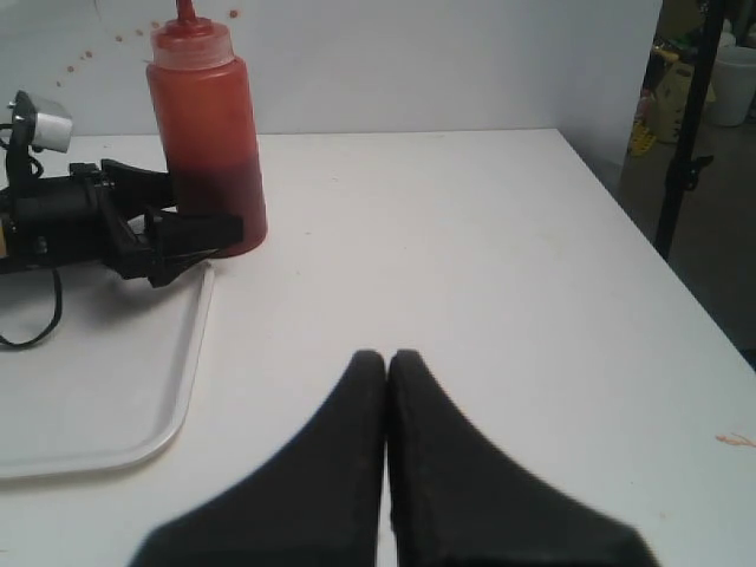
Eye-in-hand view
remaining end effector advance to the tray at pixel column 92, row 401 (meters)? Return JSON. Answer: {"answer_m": 0.196}
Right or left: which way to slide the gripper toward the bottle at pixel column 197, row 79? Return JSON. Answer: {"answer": "left"}
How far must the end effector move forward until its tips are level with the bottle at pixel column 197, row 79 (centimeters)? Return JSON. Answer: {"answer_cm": 33.6}
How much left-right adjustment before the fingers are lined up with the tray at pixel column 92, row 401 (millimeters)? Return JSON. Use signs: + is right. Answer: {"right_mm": -167}
